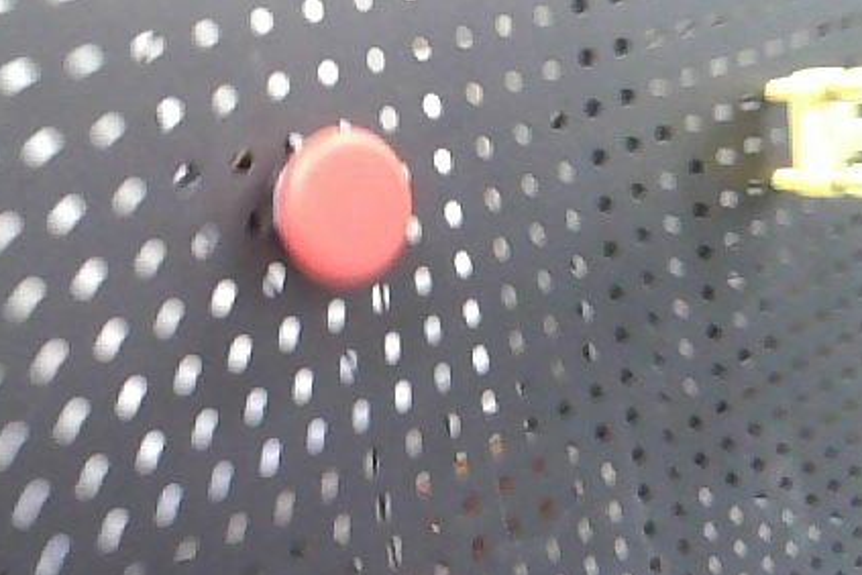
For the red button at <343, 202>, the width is 3.8 centimetres.
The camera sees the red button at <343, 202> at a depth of 25.1 centimetres.
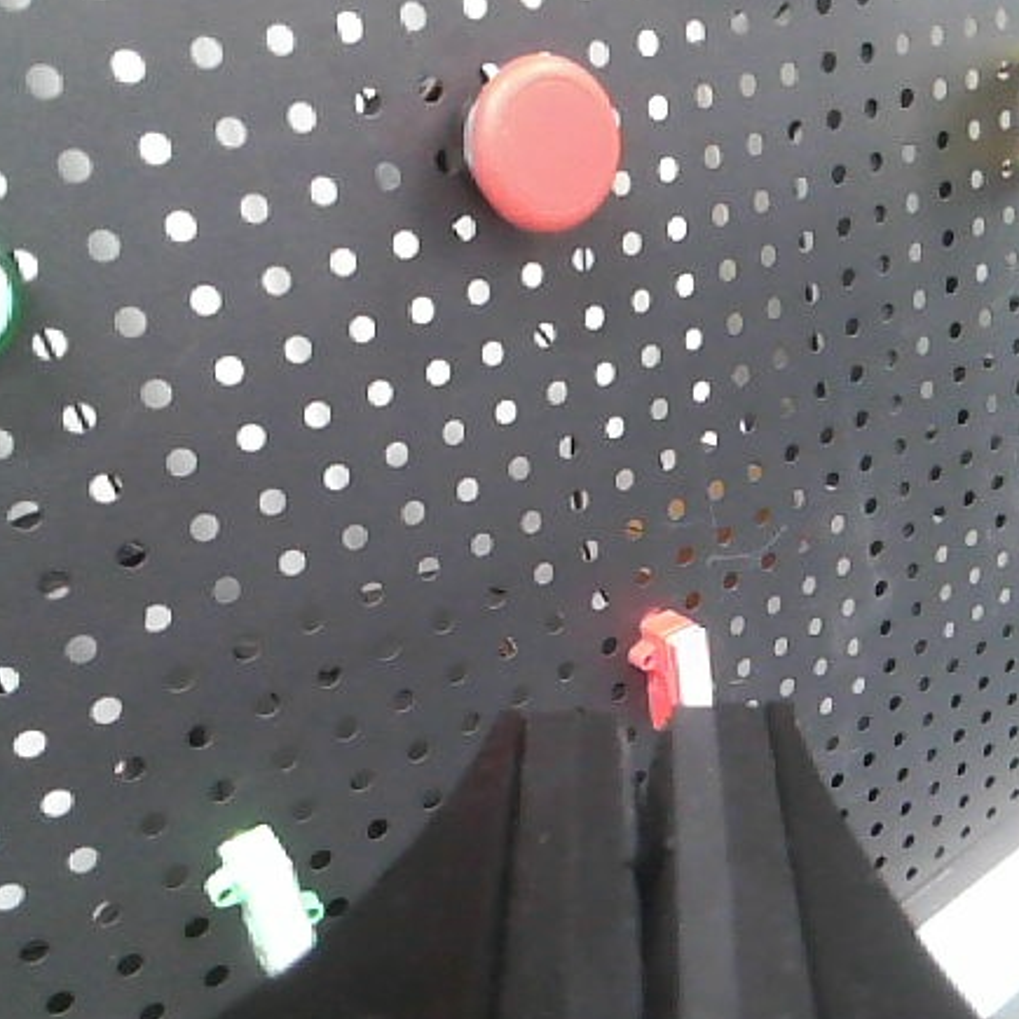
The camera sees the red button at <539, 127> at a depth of 25.8 centimetres.
